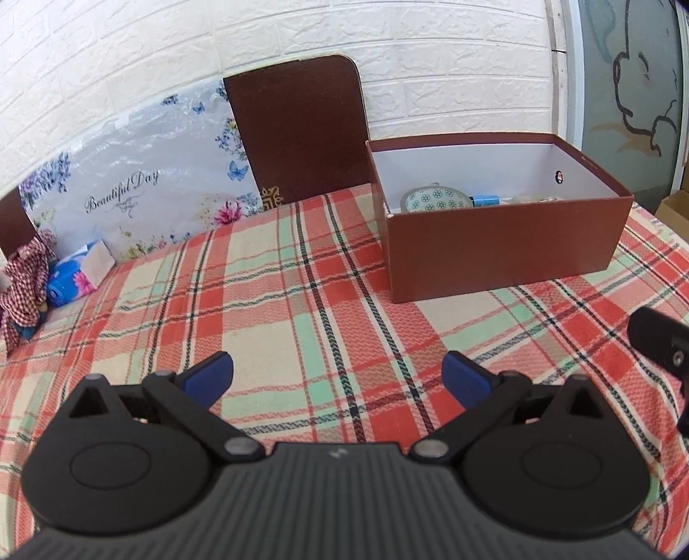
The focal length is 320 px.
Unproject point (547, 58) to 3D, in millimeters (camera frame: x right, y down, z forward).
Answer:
(494, -511, 490)

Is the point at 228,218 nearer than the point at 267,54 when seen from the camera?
No

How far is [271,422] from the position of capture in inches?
9.57

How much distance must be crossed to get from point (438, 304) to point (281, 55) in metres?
0.459

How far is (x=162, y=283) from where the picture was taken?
0.435 metres

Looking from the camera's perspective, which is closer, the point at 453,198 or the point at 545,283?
the point at 545,283

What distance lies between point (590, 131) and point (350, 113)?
680mm

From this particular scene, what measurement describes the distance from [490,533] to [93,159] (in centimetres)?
65.4

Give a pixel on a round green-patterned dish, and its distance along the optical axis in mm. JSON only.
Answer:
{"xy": [435, 200], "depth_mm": 408}

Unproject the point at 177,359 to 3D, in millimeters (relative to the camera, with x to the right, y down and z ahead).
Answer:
(-175, 90, 316)

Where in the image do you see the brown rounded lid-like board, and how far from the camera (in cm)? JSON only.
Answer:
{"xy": [302, 129], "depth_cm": 49.8}

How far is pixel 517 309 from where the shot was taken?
0.938 feet

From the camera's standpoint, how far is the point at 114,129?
0.412 meters

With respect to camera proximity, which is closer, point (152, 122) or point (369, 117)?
point (152, 122)

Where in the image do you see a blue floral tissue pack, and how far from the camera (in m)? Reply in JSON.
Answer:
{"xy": [80, 276], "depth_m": 0.440}

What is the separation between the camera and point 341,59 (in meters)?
0.443

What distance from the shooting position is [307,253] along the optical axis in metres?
0.425

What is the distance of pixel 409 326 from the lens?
303 mm

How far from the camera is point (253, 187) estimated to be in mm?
537

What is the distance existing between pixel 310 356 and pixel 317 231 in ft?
0.716
